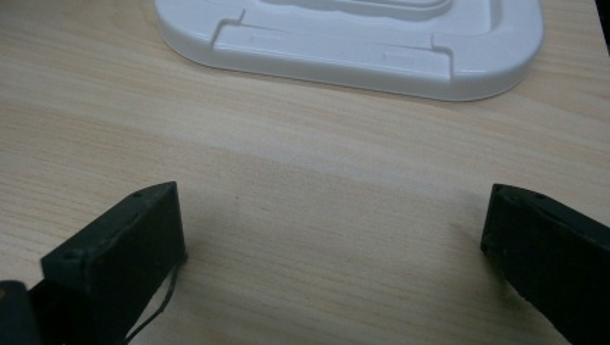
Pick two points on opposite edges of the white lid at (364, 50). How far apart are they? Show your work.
Physical size ≈ 14.7 cm
Opposite edges: (174, 50), (538, 50)
Size in the image = 538 - 174 = 364 px
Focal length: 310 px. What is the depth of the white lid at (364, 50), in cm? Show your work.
Distance = focal length × physical size / size in the image = 310 × 14.7 / 364 = 12.5 cm
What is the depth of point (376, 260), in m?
0.095
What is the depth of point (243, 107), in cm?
12.3
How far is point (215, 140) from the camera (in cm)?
11.6
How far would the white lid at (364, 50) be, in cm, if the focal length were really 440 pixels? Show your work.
Distance = focal length × physical size / size in the image = 440 × 14.7 / 364 = 17.8 cm
